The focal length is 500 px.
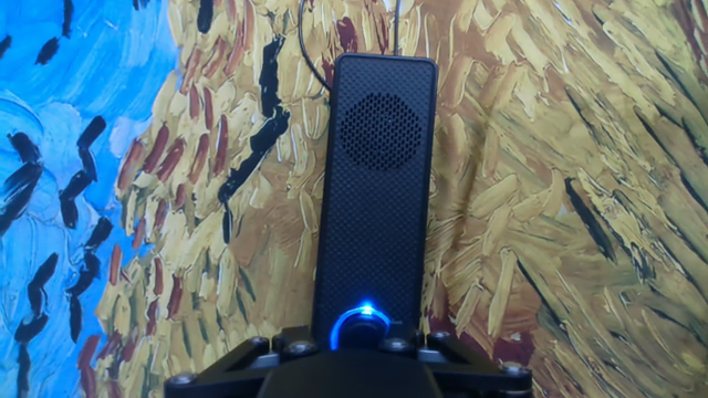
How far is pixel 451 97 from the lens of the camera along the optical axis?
0.333 metres

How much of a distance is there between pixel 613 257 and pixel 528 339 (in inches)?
3.13

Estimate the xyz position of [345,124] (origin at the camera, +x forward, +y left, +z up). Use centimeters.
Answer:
(27.3, 0.7, 3.8)

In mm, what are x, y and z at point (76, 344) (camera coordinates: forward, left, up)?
(310, 174, -93)

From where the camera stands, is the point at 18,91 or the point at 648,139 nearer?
the point at 18,91

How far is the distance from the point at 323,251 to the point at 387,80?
0.101 m

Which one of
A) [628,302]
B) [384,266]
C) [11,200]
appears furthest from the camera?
[628,302]

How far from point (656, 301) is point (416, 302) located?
0.179 m

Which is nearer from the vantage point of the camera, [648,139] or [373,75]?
[373,75]

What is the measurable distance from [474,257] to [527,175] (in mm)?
65

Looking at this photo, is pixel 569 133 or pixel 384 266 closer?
pixel 384 266

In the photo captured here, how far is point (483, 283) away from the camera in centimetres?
32.9

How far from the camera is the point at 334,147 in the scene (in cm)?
27.3

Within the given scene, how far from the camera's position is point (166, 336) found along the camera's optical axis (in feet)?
1.032

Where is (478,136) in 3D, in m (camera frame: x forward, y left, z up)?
(0.333, -0.081, 0.039)

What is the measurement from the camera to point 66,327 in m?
0.311

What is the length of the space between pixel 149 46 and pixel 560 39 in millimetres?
272

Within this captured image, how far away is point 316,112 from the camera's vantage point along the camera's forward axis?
12.91 inches

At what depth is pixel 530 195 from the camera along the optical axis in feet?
1.093

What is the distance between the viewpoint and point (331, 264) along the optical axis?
270 mm

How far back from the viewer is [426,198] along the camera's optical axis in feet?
0.902

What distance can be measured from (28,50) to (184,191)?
13.3cm

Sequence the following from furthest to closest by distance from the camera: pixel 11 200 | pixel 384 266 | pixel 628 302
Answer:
1. pixel 628 302
2. pixel 11 200
3. pixel 384 266
